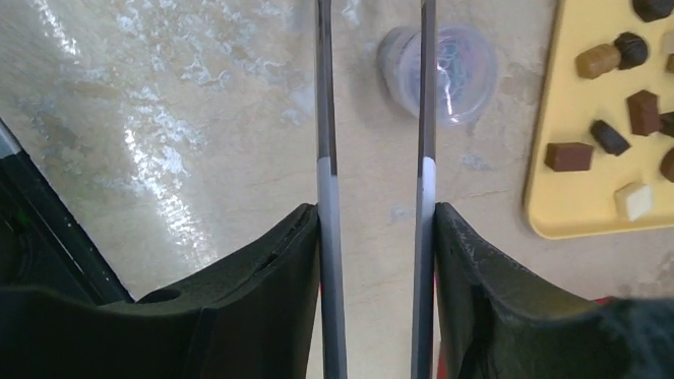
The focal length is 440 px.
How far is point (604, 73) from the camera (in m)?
0.350
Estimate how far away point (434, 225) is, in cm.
13.2
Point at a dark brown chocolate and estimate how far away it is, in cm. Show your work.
Pixel: (569, 155)
Opposite edges: (546, 156), (591, 156)
Size in pixels = 591 - 546 = 45 px
Actual size ≈ 3.6 cm
Distance = focal length * actual size / size in pixels = 440 * 3.6 / 45 = 35.2 cm
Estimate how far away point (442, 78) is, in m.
0.262
